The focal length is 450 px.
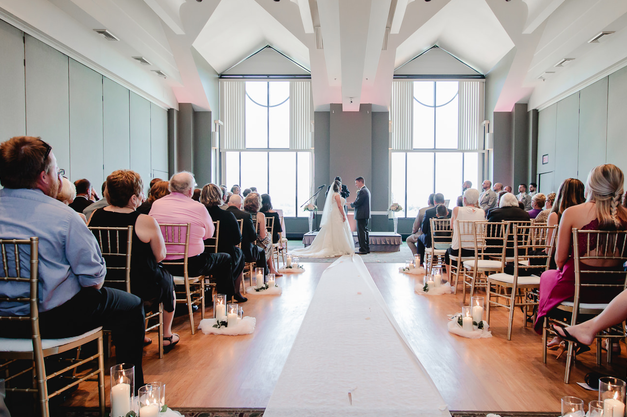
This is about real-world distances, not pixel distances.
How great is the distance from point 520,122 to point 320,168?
529cm

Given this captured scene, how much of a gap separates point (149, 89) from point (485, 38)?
298 inches

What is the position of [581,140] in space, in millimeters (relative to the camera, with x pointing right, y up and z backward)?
(5093, 1303, -8149)

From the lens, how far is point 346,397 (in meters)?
2.50

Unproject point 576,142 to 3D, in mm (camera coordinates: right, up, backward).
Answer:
(5123, 1290, -8376)

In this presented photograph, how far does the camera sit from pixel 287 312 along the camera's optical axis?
457cm

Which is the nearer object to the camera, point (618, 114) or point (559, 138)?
point (618, 114)

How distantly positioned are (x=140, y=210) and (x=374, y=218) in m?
9.57

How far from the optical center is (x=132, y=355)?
8.56ft

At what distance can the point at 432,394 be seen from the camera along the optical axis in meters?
2.53

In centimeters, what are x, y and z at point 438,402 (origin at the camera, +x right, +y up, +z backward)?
(67, -102, -243)

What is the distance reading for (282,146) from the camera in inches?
509

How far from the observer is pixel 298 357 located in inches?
127

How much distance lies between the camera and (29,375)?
2783 millimetres

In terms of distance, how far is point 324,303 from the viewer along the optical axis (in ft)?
15.9

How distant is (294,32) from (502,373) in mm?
8023

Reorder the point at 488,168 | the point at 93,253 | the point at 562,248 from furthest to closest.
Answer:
the point at 488,168 > the point at 562,248 > the point at 93,253

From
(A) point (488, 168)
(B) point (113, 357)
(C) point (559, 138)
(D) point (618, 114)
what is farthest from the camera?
(A) point (488, 168)

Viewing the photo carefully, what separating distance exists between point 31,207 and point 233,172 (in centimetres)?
1119

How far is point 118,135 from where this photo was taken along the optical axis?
8588mm

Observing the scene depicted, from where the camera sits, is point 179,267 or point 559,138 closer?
point 179,267

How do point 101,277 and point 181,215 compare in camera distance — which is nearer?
point 101,277

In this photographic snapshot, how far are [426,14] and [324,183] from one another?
5.15m
